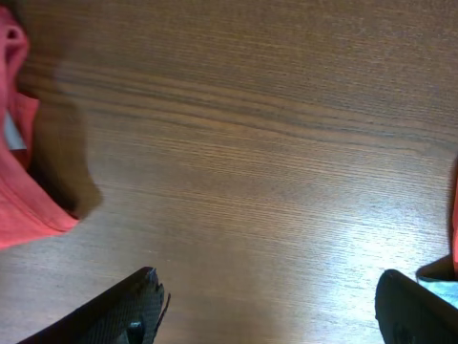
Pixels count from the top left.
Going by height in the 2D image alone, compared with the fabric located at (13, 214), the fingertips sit lower.
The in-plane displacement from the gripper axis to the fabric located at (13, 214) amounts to 22.3 centimetres left and 7.4 centimetres down.
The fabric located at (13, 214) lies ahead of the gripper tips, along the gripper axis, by 15.4 centimetres.
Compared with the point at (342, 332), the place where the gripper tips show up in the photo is higher.
